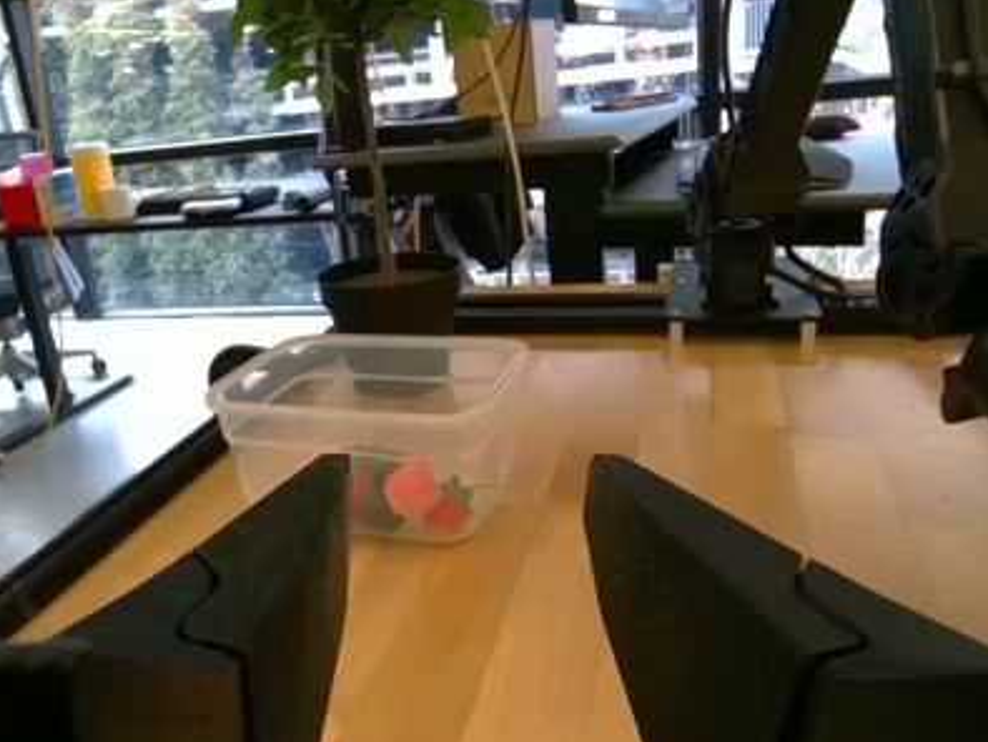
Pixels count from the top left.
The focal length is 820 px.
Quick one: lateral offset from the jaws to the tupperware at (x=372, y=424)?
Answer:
left 2.6cm
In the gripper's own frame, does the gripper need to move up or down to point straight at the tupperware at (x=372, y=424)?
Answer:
down
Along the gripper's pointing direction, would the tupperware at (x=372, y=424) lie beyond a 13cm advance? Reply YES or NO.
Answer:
YES
